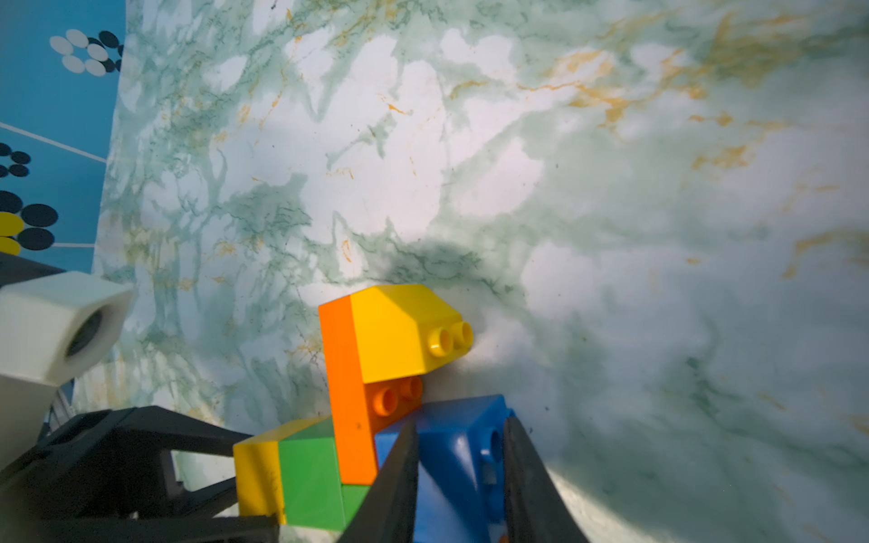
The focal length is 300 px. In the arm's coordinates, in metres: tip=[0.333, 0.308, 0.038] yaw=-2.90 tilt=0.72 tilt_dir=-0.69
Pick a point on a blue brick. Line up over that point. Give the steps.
Blue brick: at (455, 446)
Spot straight below the gripper: (453, 438)
Error right in the image ≈ 0.005 m
Error up in the image ≈ 0.002 m
Image right, in the arm's axes = (cos(yaw), sin(yaw)) = (cos(-2.90), sin(-2.90)) = (-0.971, -0.239)
Image up, in the arm's axes = (-sin(yaw), cos(yaw)) = (0.239, -0.971)
Move = error right · image right + error up · image up = 0.005 · (-0.971, -0.239) + 0.002 · (0.239, -0.971) = (-0.004, -0.003) m
Target = tip + move = (0.333, 0.308) + (-0.004, -0.003) = (0.329, 0.305) m
Distance to move = √((-0.004)² + (-0.003)²) = 0.005 m
Already lined up (within 0.02 m)? 0.005 < 0.02, so yes
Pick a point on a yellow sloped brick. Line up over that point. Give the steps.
Yellow sloped brick: at (399, 329)
Spot straight below the gripper: (453, 438)
Error right in the image ≈ -0.016 m
Error up in the image ≈ 0.031 m
Image right, in the arm's axes = (cos(yaw), sin(yaw)) = (cos(-2.90), sin(-2.90)) = (-0.971, -0.239)
Image up, in the arm's axes = (-sin(yaw), cos(yaw)) = (0.239, -0.971)
Move = error right · image right + error up · image up = -0.016 · (-0.971, -0.239) + 0.031 · (0.239, -0.971) = (0.023, -0.026) m
Target = tip + move = (0.333, 0.308) + (0.023, -0.026) = (0.356, 0.282) m
Distance to move = √(0.023² + (-0.026)²) = 0.035 m
Already lined up (within 0.02 m)? 0.035 ≥ 0.02, so no
